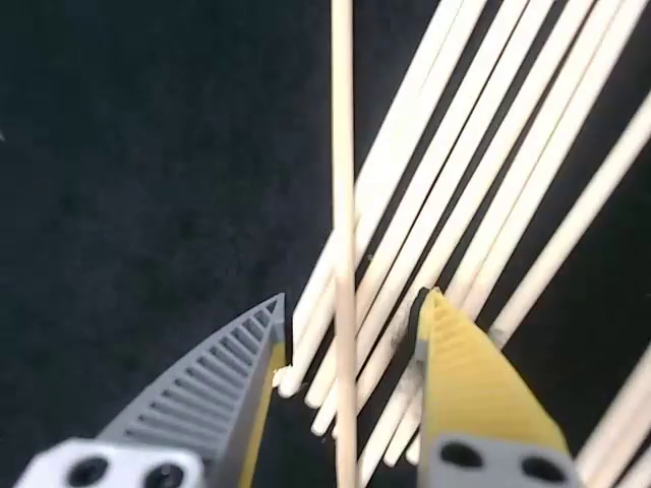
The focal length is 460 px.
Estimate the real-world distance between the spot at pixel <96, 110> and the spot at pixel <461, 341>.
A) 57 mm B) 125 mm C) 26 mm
B
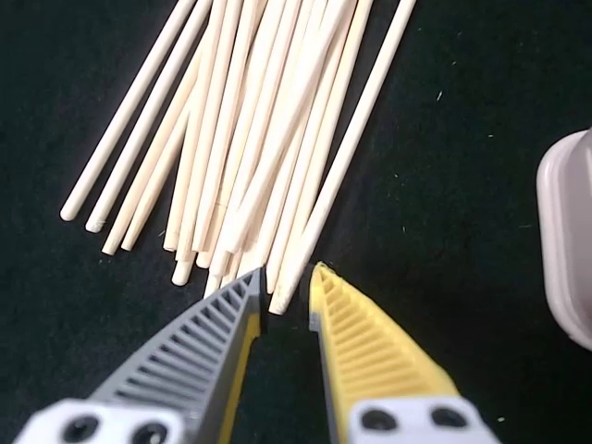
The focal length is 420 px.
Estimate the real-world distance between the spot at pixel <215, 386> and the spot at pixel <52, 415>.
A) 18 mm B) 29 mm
B
